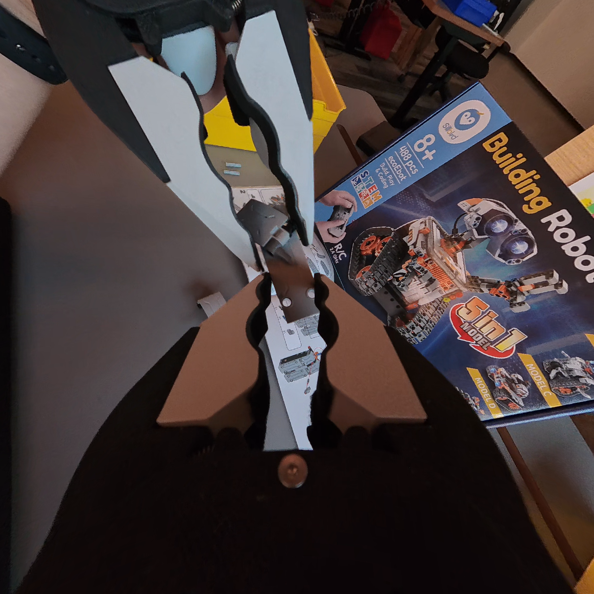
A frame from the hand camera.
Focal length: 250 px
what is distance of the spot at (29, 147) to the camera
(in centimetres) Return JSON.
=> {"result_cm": 28.4}
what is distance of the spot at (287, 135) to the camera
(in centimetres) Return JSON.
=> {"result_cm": 12.1}
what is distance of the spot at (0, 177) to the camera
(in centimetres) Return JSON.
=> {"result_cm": 25.7}
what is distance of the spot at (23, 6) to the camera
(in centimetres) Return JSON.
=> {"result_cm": 12.7}
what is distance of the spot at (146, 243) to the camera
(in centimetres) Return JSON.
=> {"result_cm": 28.9}
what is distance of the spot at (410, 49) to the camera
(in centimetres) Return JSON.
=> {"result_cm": 265.1}
